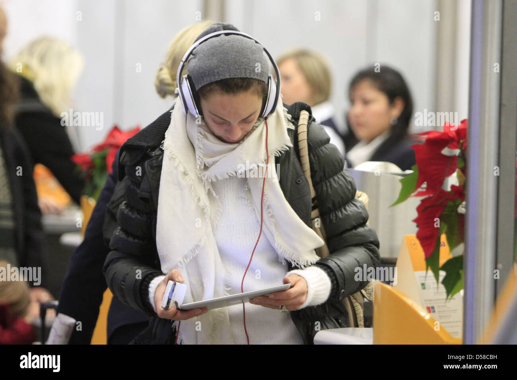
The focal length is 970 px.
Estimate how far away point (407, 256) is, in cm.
226.9
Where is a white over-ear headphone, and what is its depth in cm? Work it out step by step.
Location: (190, 88)
Endpoints: (175, 80), (279, 82)
Span in pixels = sqrt((279 - 175)^2 + (82 - 80)^2) = 104 px
Physical span ≈ 22.6 cm
Depth = focal length * physical span / span in pixels = 970 * 22.6 / 104 = 210.8 cm
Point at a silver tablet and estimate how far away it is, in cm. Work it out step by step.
Location: (234, 298)
Endpoints: (180, 309), (290, 285)
Span in pixels = sqrt((290 - 180)^2 + (309 - 285)^2) = 113 px
Physical span ≈ 22.7 cm
Depth = focal length * physical span / span in pixels = 970 * 22.7 / 113 = 194.9 cm
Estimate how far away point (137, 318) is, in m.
2.454
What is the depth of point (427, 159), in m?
2.164
